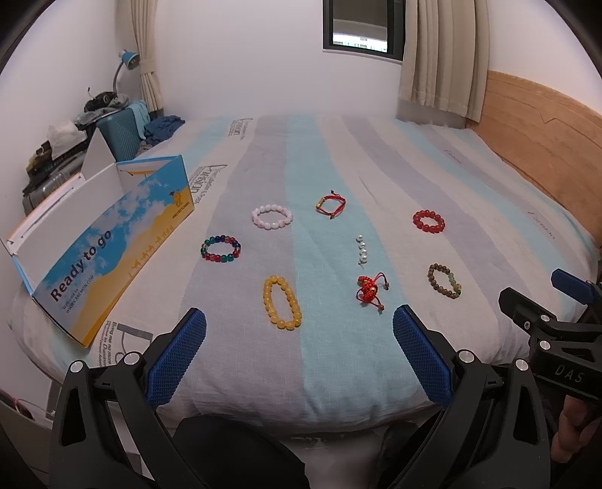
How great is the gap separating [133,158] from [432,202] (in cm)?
128.4

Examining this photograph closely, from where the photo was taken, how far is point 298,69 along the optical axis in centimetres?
100.6

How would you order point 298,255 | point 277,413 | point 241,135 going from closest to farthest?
point 277,413, point 298,255, point 241,135

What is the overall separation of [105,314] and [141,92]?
130.6cm

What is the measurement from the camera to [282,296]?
29.0 cm

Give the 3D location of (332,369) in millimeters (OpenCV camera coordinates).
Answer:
(35, 129, 217)

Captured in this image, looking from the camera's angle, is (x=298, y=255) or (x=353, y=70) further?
(x=353, y=70)

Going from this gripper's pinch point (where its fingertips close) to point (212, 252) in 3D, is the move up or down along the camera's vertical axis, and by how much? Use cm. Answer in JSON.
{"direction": "up", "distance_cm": 2.7}

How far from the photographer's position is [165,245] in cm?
35.2

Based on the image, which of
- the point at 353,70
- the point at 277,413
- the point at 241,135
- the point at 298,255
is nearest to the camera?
the point at 277,413

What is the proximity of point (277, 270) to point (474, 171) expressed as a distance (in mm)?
942

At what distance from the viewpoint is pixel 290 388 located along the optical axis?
0.20 meters

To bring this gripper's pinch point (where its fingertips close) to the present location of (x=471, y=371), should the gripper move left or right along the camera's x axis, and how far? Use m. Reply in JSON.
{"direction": "right", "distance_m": 0.059}

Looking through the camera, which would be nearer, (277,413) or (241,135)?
(277,413)

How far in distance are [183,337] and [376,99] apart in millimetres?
1491

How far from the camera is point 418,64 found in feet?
2.82

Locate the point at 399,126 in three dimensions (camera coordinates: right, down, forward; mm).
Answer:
(563, -672, 1080)

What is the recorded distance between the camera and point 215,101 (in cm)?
107.9

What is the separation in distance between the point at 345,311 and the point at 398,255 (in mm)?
141

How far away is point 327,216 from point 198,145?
74.8 cm

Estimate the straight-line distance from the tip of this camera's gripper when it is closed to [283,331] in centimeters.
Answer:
13.7

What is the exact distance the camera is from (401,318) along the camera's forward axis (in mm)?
101

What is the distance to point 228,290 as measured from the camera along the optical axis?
29.0 cm

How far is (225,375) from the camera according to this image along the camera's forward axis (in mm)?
208

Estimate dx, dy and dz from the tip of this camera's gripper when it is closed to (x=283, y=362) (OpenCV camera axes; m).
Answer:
(-0.017, 0.088, 0.093)

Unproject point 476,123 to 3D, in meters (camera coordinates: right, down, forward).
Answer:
(1.221, -0.847, 1.063)

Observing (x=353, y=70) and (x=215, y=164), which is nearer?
(x=215, y=164)
